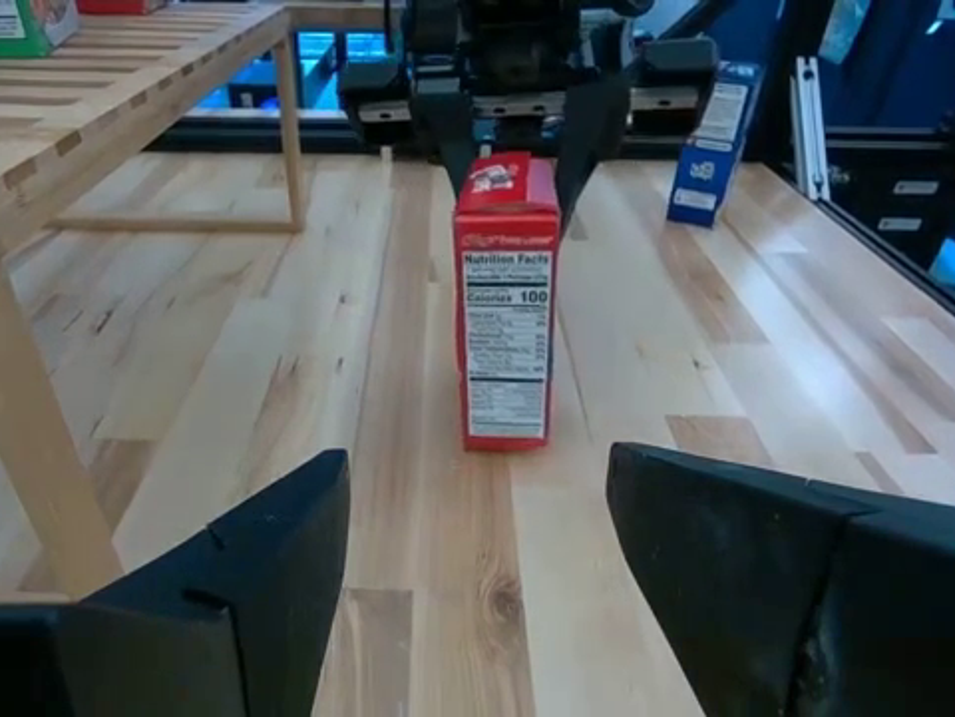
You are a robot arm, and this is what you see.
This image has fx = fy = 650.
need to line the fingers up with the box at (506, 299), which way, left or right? right
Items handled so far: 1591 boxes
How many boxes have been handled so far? 1591 boxes
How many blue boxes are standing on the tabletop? There is one blue box on the tabletop.
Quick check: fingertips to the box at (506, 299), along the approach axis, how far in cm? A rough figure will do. approx. 18 centimeters
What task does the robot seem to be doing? Handling a small red box
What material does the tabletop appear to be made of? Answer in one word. Wood
